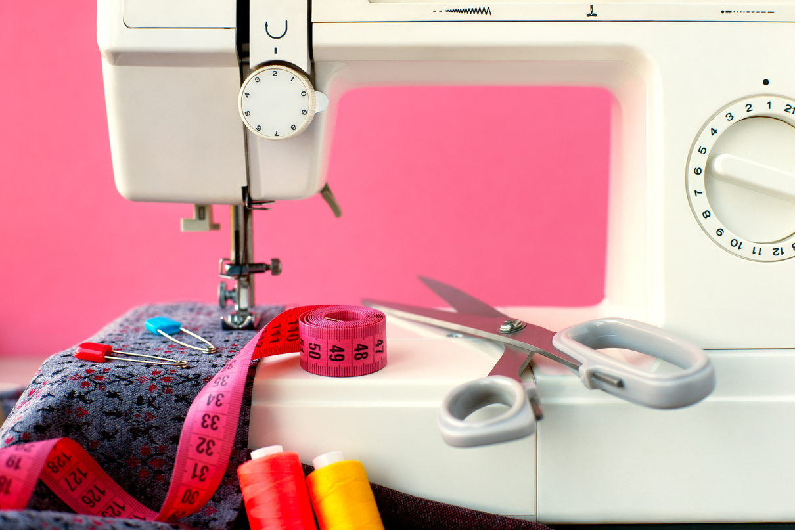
### What would the scissors measure tip to tip?
0.14 meters

### Calculate the distance from the blue headed pin @ <173, 330> to the scissors @ <558, 351>.
0.19 meters

### The rolled measuring tape @ <343, 341> width?
0.04 meters

### Please determine how far apart the numbered dial on machine @ <279, 102> and the rolled measuring tape @ <343, 341> are.
0.11 meters

### I need the length of the red headed pin @ <106, 349>.
0.05 meters

### Checking: how far is the blue headed pin @ <173, 330> from my camera right now?
0.41 meters

### Teleop here, how wide is the numbered dial on machine @ <279, 102> so I can set the jaws?
0.03 meters

### How wide do my fingers need to spread to hold the blue headed pin @ <173, 330>?
0.01 meters

